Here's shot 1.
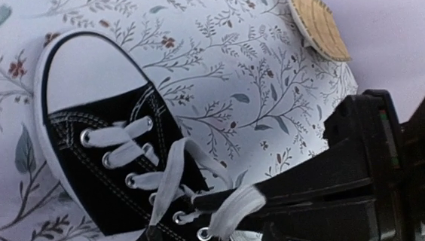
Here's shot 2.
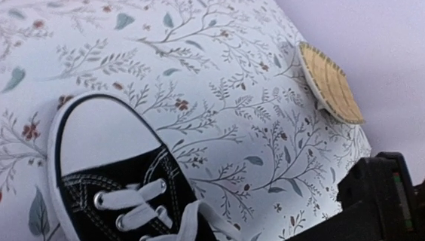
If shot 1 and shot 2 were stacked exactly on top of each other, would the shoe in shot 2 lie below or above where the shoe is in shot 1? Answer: Below.
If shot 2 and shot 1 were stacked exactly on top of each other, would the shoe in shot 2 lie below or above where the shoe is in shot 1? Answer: Below.
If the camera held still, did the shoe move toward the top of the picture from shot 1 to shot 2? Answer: No.
